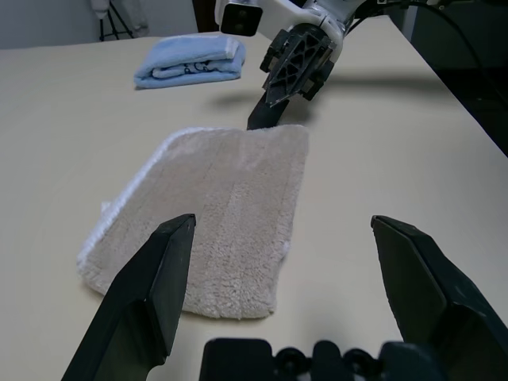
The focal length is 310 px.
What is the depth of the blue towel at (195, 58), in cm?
50.9
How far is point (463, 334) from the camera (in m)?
0.075
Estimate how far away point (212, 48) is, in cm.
49.4
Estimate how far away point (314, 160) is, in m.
0.306
